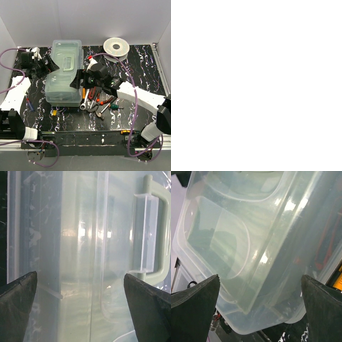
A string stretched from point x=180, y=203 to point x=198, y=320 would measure 60.0 centimetres.
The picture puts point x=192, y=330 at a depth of 9.2 centimetres.
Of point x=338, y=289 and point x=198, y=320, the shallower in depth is point x=198, y=320.
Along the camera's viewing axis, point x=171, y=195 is 55.7 centimetres out.
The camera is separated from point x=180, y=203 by 58.9 centimetres.
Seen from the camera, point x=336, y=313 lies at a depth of 7.7 centimetres.
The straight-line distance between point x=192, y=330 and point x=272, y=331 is 31.7 centimetres.
